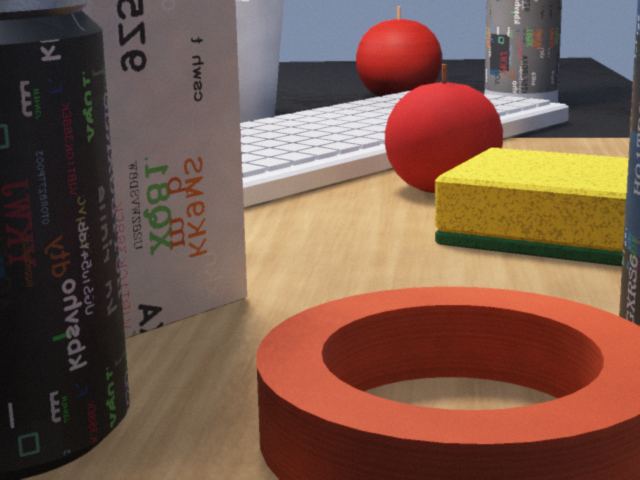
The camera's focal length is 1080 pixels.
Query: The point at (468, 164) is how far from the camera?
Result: 496 millimetres
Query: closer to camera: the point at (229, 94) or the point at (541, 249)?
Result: the point at (229, 94)
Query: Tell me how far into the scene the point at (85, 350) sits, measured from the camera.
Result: 278 millimetres
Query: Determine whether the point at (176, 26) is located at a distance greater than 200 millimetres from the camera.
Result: yes
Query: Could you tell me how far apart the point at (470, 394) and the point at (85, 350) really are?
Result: 117 millimetres
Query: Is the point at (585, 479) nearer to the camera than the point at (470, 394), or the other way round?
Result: the point at (585, 479)
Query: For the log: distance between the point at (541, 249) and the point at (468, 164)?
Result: 60 millimetres
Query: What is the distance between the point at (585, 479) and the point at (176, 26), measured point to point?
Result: 206 millimetres
